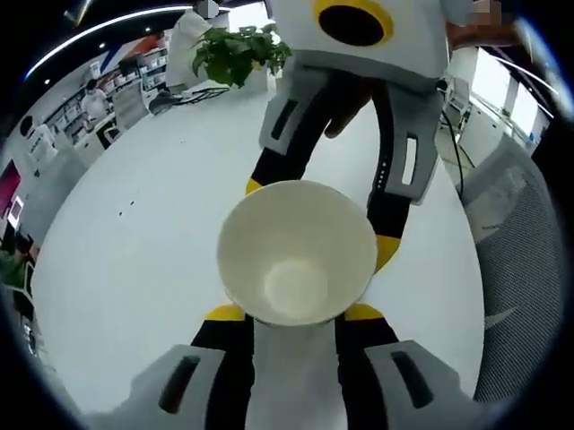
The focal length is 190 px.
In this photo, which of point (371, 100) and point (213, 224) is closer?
point (213, 224)

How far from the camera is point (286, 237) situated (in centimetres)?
10.7

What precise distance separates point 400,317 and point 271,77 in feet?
3.305

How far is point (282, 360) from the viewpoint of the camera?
5.30 inches

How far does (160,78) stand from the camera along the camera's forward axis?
2.712 meters

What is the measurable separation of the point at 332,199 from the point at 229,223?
5.2 centimetres

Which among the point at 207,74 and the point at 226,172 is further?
the point at 207,74

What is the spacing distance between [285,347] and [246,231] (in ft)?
0.409

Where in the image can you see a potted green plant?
[235, 52]

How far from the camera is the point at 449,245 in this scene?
0.195m

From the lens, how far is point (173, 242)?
8.45 inches

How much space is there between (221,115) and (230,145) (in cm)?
20.7

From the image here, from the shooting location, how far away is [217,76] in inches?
19.65

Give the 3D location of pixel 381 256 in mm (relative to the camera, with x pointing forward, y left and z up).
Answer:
(91, -47, -23)

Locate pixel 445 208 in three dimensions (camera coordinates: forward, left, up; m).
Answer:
(0.236, -0.251, 0.009)

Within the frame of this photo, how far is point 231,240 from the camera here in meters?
0.087

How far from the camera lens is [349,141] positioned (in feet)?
1.127
